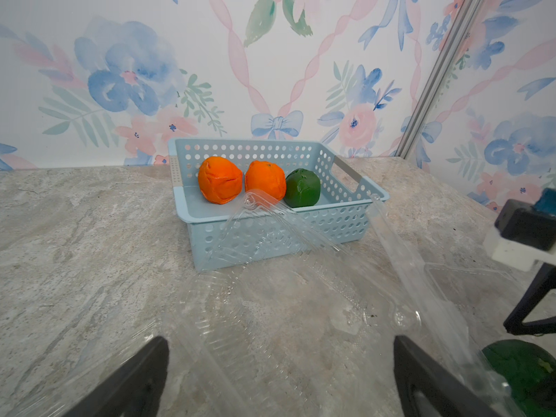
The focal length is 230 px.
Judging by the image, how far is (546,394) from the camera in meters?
0.173

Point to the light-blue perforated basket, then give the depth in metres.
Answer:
(350, 220), 0.346 metres

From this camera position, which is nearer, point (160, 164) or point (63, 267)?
point (63, 267)

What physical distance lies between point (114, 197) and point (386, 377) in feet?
1.418

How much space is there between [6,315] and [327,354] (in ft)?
1.009

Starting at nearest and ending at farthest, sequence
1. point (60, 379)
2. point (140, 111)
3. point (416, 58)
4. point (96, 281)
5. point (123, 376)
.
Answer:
point (123, 376), point (60, 379), point (96, 281), point (140, 111), point (416, 58)

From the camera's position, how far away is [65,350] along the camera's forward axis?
20.6 centimetres

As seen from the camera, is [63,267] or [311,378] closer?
[311,378]

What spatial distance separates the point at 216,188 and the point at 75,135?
0.279 m

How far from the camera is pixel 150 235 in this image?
32.5cm

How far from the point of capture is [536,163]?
56.8 cm

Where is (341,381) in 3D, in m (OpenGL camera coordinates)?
(0.061, -0.156, -0.222)

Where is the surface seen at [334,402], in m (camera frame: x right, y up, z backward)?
(0.051, -0.164, -0.207)

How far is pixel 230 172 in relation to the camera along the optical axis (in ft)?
1.238

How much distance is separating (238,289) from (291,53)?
1.550ft

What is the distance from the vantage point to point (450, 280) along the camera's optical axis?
360 millimetres

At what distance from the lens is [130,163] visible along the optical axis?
482 millimetres

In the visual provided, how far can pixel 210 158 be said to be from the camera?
0.382m
